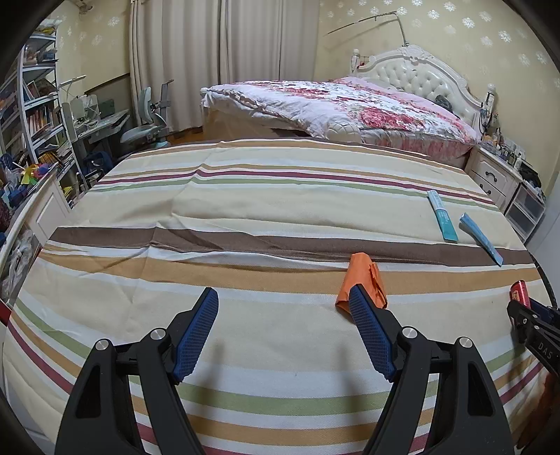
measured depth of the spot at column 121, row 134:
1.522 meters
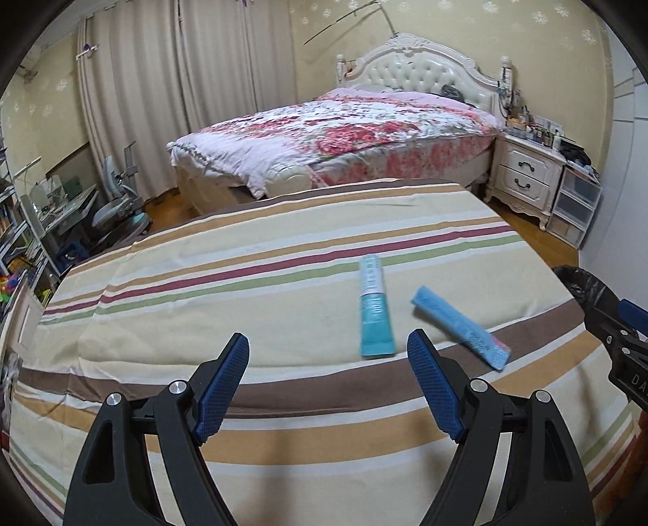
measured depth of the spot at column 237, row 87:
2.043 meters
